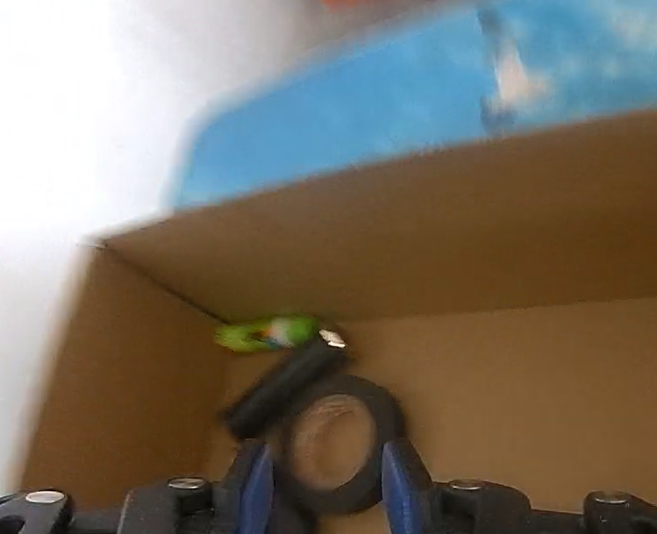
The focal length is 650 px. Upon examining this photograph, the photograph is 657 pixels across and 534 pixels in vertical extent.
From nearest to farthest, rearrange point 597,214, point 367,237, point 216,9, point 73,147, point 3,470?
point 597,214 → point 367,237 → point 3,470 → point 73,147 → point 216,9

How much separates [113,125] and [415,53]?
0.764 metres

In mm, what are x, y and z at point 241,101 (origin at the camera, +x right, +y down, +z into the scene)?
(-68, -131, 506)

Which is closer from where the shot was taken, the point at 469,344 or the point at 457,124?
the point at 469,344

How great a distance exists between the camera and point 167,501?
8.7 centimetres

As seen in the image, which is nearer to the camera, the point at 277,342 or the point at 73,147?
the point at 277,342

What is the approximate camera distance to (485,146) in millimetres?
183

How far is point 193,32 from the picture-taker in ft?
3.871

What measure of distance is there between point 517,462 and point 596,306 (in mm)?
71

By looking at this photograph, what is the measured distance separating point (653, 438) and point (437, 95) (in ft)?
0.766

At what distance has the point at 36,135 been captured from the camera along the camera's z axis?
92.6cm

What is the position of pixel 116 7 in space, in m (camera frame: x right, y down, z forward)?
(-0.368, -0.456, 1.045)

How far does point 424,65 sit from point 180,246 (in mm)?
200

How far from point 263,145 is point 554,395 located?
0.935ft

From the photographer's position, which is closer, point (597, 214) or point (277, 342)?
point (597, 214)

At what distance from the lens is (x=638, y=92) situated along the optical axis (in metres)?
0.289

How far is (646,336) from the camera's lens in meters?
0.234

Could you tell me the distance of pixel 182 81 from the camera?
115.9 cm

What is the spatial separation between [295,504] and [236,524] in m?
0.217

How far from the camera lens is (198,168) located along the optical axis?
49.6 cm

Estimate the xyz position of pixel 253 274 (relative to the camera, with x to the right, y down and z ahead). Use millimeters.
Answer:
(-34, 3, 297)

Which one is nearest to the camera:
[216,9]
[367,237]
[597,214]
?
[597,214]

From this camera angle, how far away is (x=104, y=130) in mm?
1028
